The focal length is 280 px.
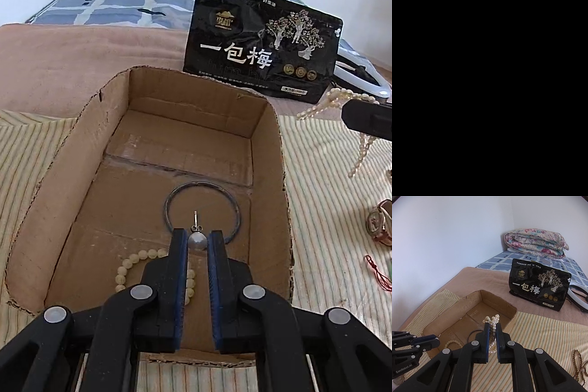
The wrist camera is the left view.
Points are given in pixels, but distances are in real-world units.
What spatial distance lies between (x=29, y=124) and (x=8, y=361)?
29.8cm

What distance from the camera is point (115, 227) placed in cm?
23.0

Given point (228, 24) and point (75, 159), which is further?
point (228, 24)

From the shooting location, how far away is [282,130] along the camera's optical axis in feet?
1.156

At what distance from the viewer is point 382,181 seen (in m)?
0.333

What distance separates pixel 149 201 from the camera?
0.251 m

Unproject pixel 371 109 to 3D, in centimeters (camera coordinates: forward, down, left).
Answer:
(12.8, -4.7, -10.0)

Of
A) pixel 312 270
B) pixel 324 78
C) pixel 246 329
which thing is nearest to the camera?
pixel 246 329

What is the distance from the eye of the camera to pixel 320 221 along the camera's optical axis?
0.277 meters

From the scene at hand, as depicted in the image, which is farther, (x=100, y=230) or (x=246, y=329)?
(x=100, y=230)

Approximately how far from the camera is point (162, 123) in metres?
0.308

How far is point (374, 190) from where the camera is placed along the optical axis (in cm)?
32.1

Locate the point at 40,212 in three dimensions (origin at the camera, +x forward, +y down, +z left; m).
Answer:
(0.171, 0.013, 0.107)

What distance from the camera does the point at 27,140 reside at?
0.259m

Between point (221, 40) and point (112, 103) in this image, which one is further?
point (221, 40)

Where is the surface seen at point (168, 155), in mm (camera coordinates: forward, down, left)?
(282, -42, 29)

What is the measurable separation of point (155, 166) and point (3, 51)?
37.5cm

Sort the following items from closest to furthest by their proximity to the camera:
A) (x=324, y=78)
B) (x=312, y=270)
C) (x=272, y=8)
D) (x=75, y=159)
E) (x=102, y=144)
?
(x=75, y=159)
(x=312, y=270)
(x=102, y=144)
(x=272, y=8)
(x=324, y=78)

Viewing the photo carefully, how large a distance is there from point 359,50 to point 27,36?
2071 millimetres

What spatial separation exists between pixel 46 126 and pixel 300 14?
1.240 feet

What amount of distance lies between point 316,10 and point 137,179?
349 millimetres

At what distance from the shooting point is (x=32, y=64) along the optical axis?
0.345m

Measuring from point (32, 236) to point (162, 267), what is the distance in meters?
0.120
